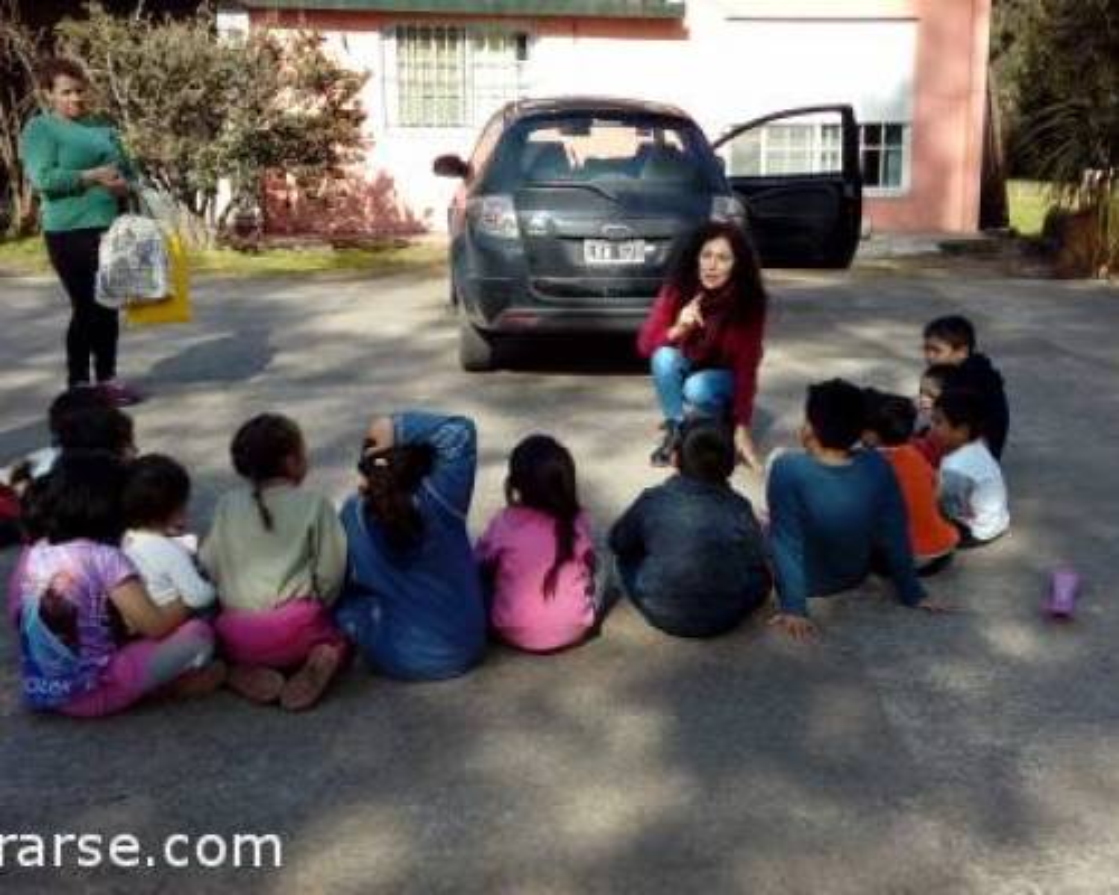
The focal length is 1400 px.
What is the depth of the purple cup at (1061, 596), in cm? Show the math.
Edge pixels: (1066, 567), (1060, 619)
Real size ≈ 18.6 cm
Size in pixels = √((1066 − 1060)² + (619 − 567)²) = 52 px
Depth = focal length × real size ÷ size in pixels = 1400 × 18.6 ÷ 52 = 500.8 cm
